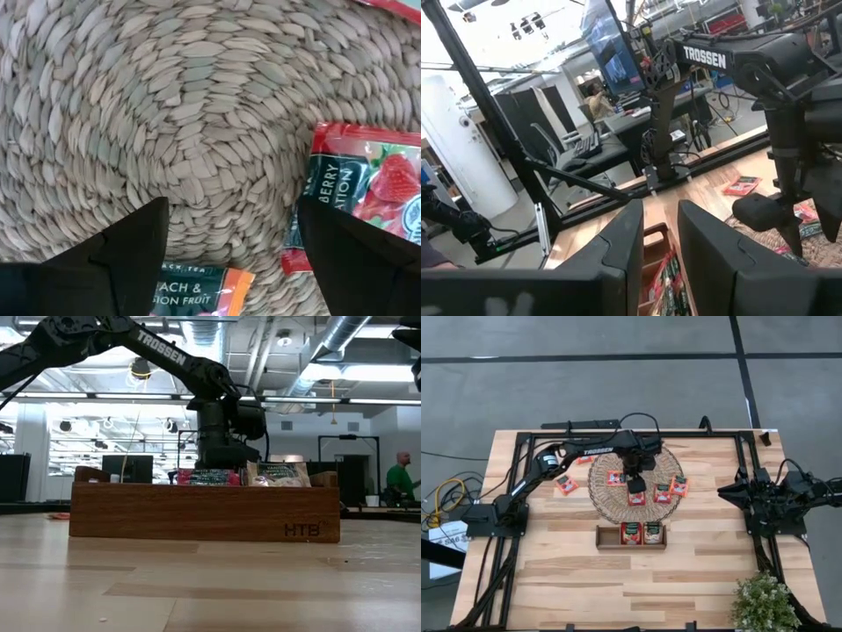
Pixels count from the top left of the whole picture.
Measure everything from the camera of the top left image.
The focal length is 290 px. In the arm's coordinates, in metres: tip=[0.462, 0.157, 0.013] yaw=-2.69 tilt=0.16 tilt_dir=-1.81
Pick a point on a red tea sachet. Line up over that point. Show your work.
Red tea sachet: at (383, 189)
Going straight down, the gripper lands at: (232, 201)
Offset right in the image ≈ 0.060 m
Offset up in the image ≈ 0.007 m
Image right, in the arm's axes = (cos(yaw), sin(yaw)) = (cos(-2.69), sin(-2.69)) = (-0.900, -0.436)
Image up, in the arm's axes = (-sin(yaw), cos(yaw)) = (0.436, -0.900)
Move = offset right × image right + offset up × image up = 0.060 × (-0.900, -0.436) + 0.007 × (0.436, -0.900) = (-0.051, -0.032) m
Goal = tip + move = (0.462, 0.157) + (-0.051, -0.032) = (0.411, 0.125) m
Length of the move = √((-0.051)² + (-0.032)²) = 0.060 m
Already lined up (within 0.02 m)? 0.060 ≥ 0.02, so no
